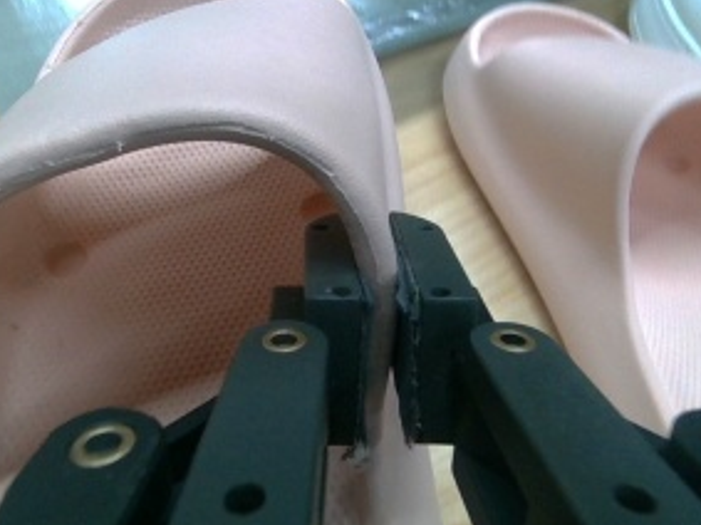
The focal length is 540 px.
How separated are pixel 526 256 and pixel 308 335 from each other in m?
0.154

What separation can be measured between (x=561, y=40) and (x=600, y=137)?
64 millimetres

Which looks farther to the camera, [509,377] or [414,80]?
[414,80]

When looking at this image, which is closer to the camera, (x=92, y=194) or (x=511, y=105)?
(x=92, y=194)

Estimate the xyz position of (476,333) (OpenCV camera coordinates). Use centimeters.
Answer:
(1.8, 1.0, 7.9)

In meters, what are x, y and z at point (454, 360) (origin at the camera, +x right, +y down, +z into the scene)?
(0.016, 0.015, 0.084)

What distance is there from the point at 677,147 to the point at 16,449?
10.20 inches

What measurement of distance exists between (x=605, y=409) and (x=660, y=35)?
0.970 ft

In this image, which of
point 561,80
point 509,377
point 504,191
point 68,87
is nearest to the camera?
point 509,377

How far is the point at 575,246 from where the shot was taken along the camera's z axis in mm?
187

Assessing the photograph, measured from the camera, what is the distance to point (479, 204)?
0.237 meters

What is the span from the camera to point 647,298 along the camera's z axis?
18.3cm

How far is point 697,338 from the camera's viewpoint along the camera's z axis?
17.6 cm

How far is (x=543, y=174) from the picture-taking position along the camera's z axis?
0.645ft

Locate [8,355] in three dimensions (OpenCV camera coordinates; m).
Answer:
(-0.078, 0.021, 0.120)

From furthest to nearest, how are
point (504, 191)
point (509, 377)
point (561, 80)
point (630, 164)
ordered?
point (504, 191) → point (561, 80) → point (630, 164) → point (509, 377)

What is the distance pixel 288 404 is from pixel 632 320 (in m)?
0.146

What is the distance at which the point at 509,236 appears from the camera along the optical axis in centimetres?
22.4

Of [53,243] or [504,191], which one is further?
[504,191]

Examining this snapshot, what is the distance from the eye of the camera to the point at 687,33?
0.274 metres

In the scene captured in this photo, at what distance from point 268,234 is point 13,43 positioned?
0.209 meters

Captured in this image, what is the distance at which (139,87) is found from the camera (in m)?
0.088

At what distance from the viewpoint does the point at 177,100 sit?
0.083 m
